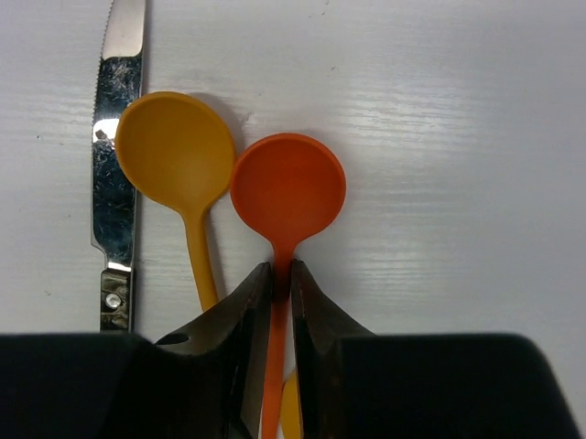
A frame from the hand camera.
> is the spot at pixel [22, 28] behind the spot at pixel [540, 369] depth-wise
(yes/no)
yes
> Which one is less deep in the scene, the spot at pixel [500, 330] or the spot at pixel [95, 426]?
the spot at pixel [95, 426]
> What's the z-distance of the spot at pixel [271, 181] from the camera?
about 0.133 m
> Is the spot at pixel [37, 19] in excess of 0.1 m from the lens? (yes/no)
yes
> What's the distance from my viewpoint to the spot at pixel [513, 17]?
about 0.125 m
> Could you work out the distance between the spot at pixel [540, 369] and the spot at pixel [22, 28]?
about 0.174 m
